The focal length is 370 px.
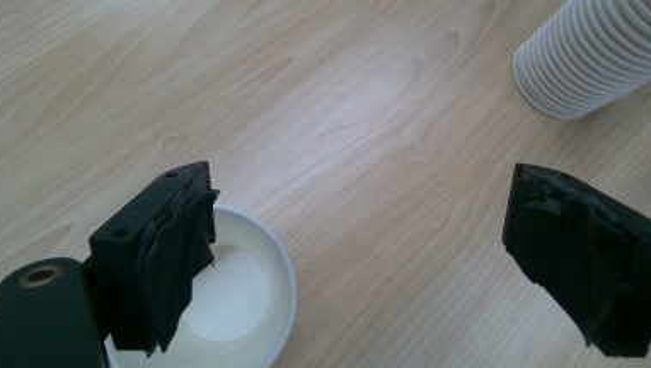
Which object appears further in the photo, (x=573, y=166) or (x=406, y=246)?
(x=573, y=166)

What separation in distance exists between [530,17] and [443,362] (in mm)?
273

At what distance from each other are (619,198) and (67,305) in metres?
0.326

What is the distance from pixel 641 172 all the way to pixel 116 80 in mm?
379

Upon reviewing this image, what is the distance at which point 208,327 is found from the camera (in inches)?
8.14

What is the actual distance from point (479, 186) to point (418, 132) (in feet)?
0.184

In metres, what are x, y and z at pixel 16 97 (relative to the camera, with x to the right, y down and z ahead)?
(-0.198, -0.055, 0.230)

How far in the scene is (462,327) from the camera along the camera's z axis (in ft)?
0.744

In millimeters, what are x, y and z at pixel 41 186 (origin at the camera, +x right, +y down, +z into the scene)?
(-170, 2, 217)

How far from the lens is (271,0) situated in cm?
27.3

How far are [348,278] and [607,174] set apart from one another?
0.679ft

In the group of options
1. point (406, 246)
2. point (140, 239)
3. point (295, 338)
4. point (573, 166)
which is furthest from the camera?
point (573, 166)

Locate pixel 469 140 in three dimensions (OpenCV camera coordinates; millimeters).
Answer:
(102, -31, 263)

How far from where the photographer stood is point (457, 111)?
26.8 centimetres

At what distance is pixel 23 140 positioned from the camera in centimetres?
22.3

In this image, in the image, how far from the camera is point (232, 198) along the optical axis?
230 millimetres

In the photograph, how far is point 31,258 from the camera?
20.6 centimetres

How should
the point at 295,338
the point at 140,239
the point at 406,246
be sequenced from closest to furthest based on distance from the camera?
the point at 140,239 < the point at 295,338 < the point at 406,246

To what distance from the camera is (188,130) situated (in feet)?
0.783

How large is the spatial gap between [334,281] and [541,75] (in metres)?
0.202

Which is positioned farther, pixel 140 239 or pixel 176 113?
pixel 176 113

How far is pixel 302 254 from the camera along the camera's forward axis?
22.6 centimetres

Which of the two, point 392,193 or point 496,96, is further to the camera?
point 496,96
